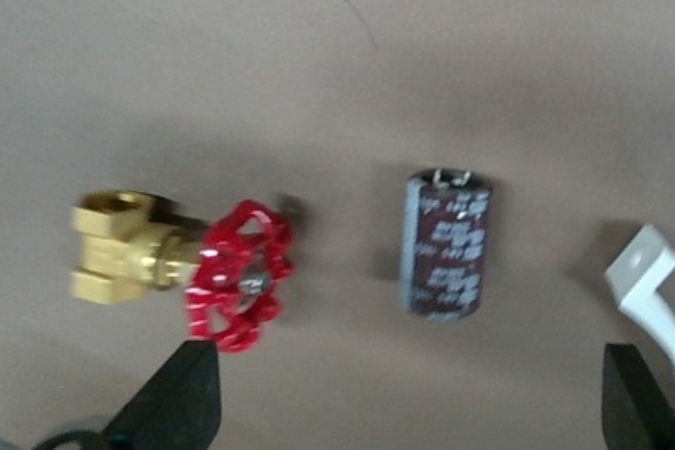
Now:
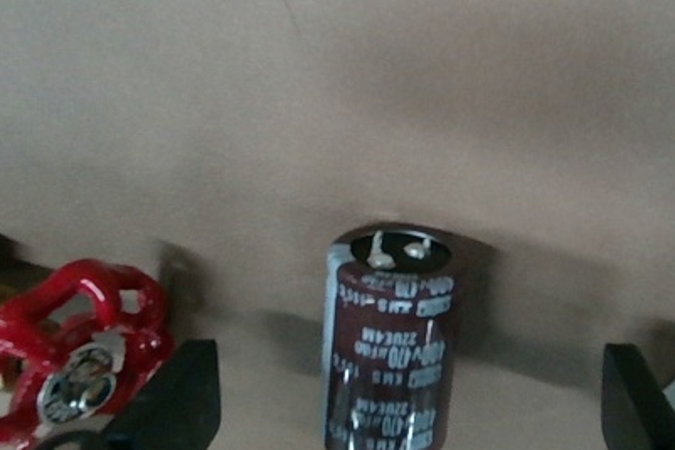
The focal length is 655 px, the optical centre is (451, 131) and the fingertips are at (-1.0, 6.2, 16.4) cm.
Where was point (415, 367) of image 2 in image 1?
[468, 245]
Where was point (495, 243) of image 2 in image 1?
[506, 177]
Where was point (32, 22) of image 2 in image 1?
[198, 51]
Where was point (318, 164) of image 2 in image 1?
[392, 134]
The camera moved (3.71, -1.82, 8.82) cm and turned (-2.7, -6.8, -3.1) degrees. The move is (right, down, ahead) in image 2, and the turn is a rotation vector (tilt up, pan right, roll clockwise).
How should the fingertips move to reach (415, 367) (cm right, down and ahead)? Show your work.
In image 1: (468, 245)
Lens distortion: small
Without the rotation = (468, 245) rotated by (2.7, 6.8, 3.1) degrees = (541, 217)
Shift in y = 217 - 367 = -150 px
Pixels from centre = 217 - 131 = 86 px
Depth = (focal length * move down - pixels from centre * move ahead) / shift = (655 * (-1.82) - 86 * 8.82) / (-150) = (-1192.1 - 758.52) / (-150) = -1950.62 / (-150) = 13.0 cm
Right of the camera = (x - centre x) * depth / focal length = (415 - 451) * 13.0 / 655 = -0.7 cm
Down from the camera = (y - centre y) * depth / focal length = (367 - 131) * 13.0 / 655 = 4.7 cm
From the fingertips = (right, down, depth) - fingertips = (-0.7, 4.7, 13.0) - (-1.0, 6.2, 16.4) = (0.3, -1.5, -3.4) cm
Between the fingers? no
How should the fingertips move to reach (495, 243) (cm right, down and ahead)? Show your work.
In image 1: (506, 177)
Lens distortion: small
Without the rotation = (506, 177) rotated by (2.7, 6.8, 3.1) degrees = (583, 152)
Shift in y = 152 - 243 = -91 px
Pixels from centre = 152 - 131 = 21 px
Depth = (focal length * move down - pixels from centre * move ahead) / shift = (655 * (-1.82) - 21 * 8.82) / (-91) = (-1192.1 - 185.22) / (-91) = -1377.32 / (-91) = 15.1 cm
Right of the camera = (x - centre x) * depth / focal length = (495 - 451) * 15.1 / 655 = 1.0 cm
Down from the camera = (y - centre y) * depth / focal length = (243 - 131) * 15.1 / 655 = 2.6 cm
From the fingertips = (right, down, depth) - fingertips = (1.0, 2.6, 15.1) - (-1.0, 6.2, 16.4) = (2.0, -3.6, -1.3) cm
Between the fingers? no
